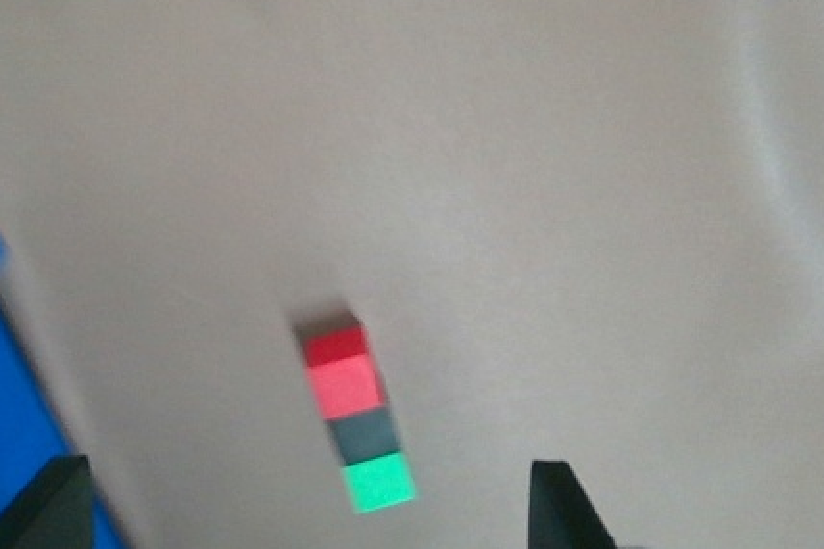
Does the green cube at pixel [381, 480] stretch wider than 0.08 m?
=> No.
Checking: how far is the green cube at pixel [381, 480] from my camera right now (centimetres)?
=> 45.9 cm.
